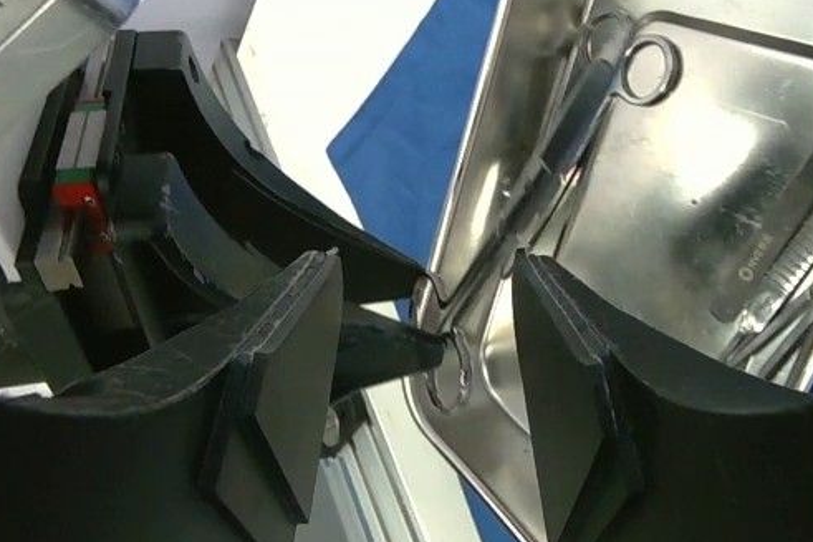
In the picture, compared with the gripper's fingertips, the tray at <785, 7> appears higher.
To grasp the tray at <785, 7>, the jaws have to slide right.
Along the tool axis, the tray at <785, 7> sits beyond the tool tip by 0.100 metres.
